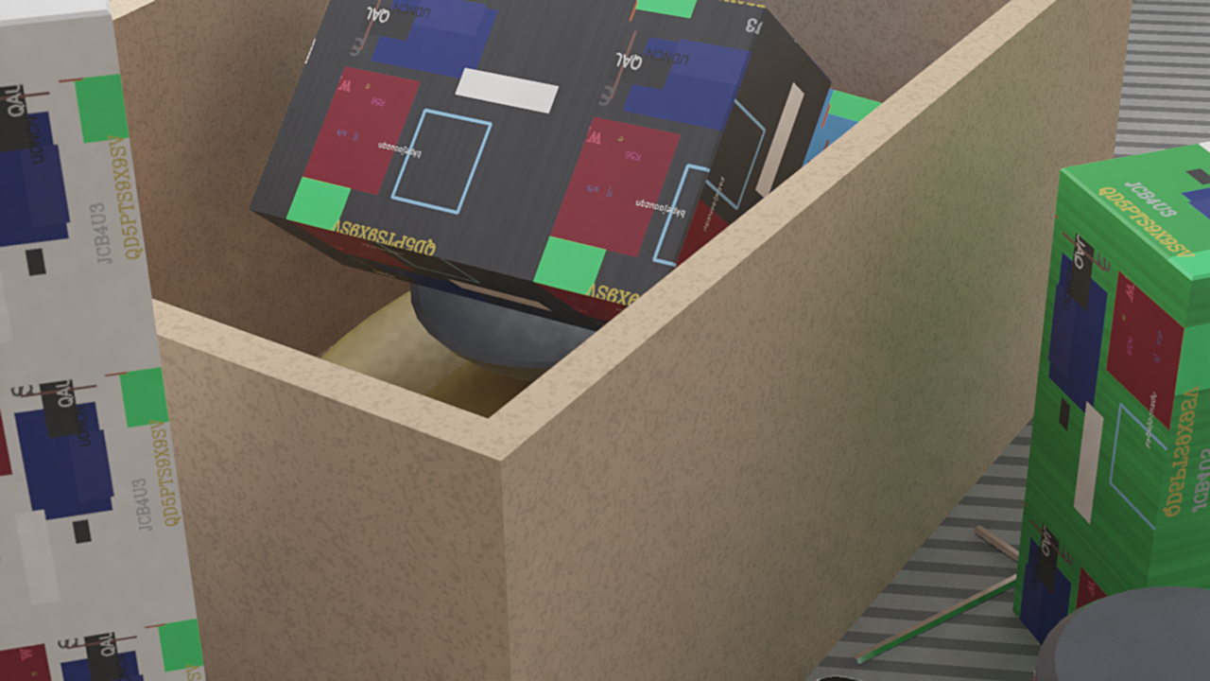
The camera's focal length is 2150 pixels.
**The spot at <470, 365> and the box at <537, 143>: which is further from the camera?**
The spot at <470, 365>

**Tell me how much more distant the spot at <948, 397> is than the spot at <247, 472>.**
18.4 cm

**Camera-to-spot at <290, 78> range?**
76.7 cm

**Between the hex key at <949, 611> and the box at <537, 143>, how far is it?**
19.9 cm

**Quick one: the spot at <1039, 43> or the spot at <679, 627>, which is farther out from the camera?**
The spot at <1039, 43>

**how far between the spot at <290, 78> and the spot at <470, 365>**
12.1 cm

